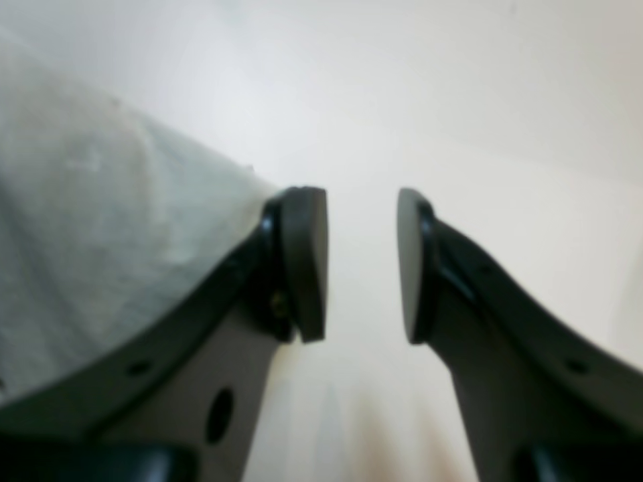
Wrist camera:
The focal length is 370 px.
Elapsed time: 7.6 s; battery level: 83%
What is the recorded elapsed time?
7.6 s

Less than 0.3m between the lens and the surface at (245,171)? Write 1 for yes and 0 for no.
1

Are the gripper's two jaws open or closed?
Open

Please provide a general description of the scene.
Two dark gripper jaws extend from the lower part of the view above a pale, smooth surface. A piece of grey-green cloth lies on the left, partly behind one of the jaws. The image is somewhat blurry, and the right side of the surface is largely bare.

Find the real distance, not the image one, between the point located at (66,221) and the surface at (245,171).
0.090m

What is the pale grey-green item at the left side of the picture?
A piece of fabric

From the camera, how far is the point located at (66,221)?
0.193m

